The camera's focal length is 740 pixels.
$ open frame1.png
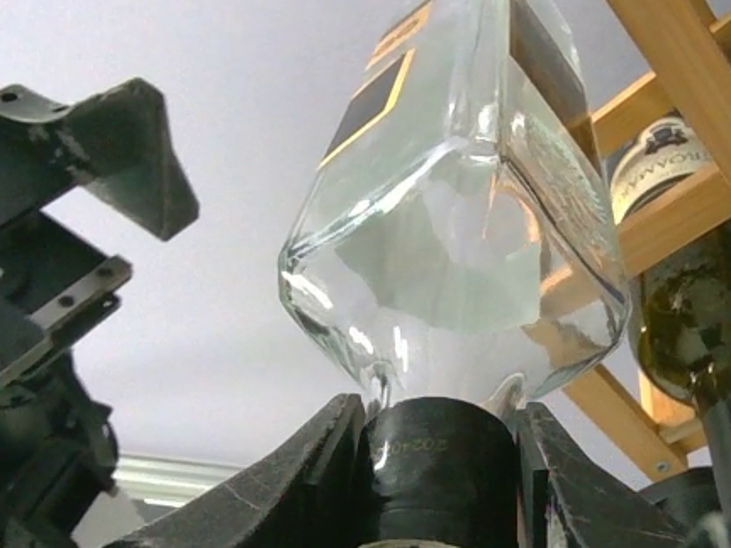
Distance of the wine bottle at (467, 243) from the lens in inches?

5.8 inches

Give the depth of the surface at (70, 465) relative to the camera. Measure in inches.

16.0 inches

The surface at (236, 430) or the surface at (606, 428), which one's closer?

the surface at (606, 428)

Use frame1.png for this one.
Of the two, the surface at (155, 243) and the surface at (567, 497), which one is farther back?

the surface at (155, 243)

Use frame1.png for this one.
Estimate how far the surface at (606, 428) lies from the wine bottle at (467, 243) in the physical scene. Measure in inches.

8.2 inches

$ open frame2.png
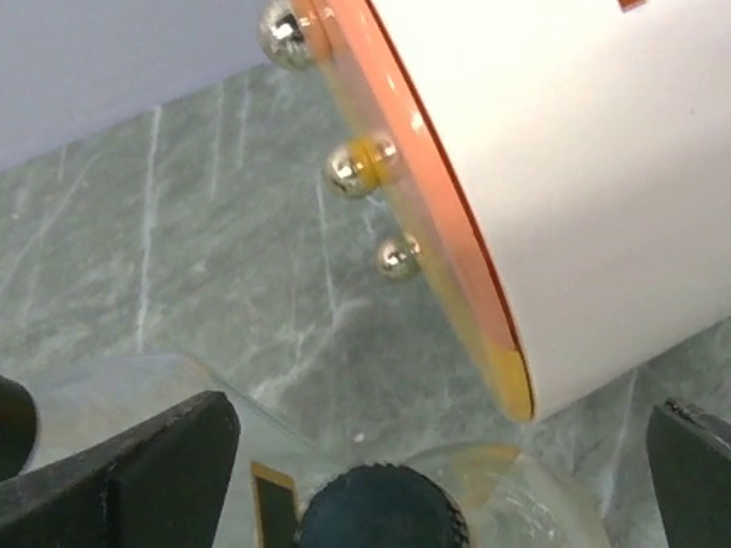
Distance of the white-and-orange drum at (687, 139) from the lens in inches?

6.9 inches

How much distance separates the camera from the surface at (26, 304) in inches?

19.0 inches

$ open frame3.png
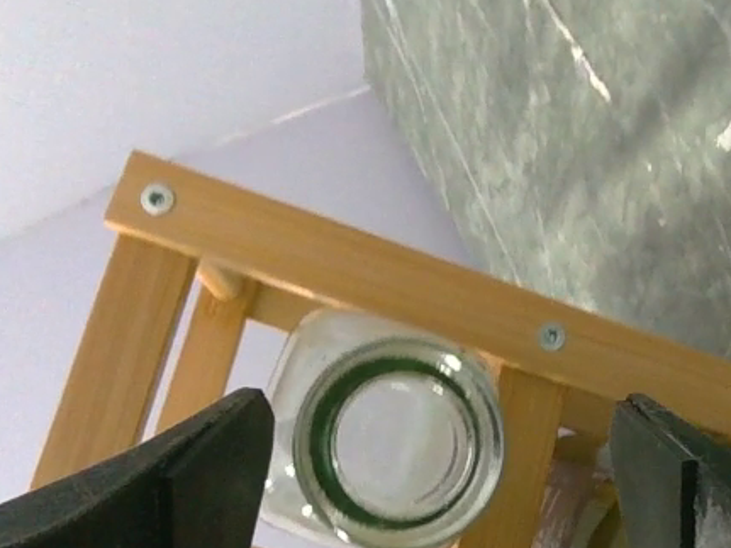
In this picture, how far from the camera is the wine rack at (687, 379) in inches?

7.2 inches

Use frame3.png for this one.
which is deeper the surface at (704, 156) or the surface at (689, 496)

the surface at (704, 156)

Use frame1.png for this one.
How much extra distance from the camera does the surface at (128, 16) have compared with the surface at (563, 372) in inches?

18.0 inches

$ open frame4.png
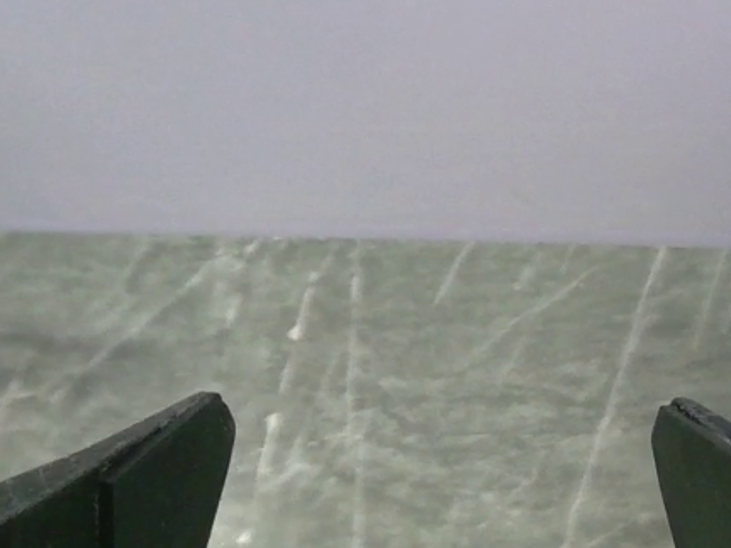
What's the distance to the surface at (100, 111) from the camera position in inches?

22.5 inches

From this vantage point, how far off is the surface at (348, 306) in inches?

22.8 inches

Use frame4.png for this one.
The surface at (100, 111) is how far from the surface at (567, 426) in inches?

15.8 inches

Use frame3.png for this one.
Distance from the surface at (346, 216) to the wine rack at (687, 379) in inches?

17.0 inches

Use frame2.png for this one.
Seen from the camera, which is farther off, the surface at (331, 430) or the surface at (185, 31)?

the surface at (185, 31)

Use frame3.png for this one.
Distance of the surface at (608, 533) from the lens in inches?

6.6 inches

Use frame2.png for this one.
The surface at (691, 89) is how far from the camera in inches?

6.8 inches

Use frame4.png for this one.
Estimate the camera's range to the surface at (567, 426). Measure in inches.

18.9 inches

